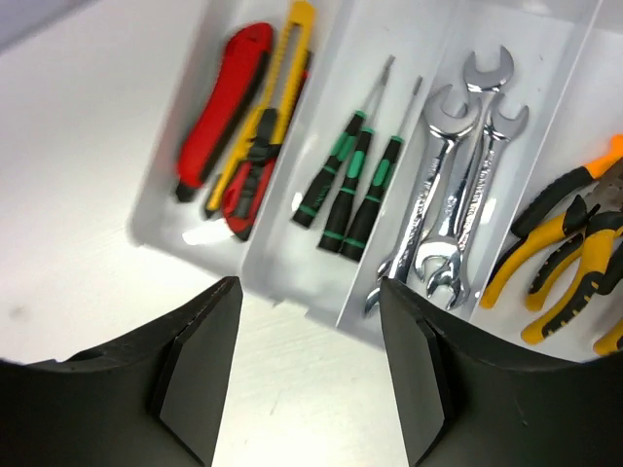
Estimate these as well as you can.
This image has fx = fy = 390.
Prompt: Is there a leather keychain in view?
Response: No.

Prompt: the depth at the white tray at (292, 268) in cm? Roughly is fine. Number only.
Response: 31

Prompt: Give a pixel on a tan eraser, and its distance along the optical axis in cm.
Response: No tan eraser in view.

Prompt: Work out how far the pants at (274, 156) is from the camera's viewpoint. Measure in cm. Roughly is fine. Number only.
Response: Not in frame.

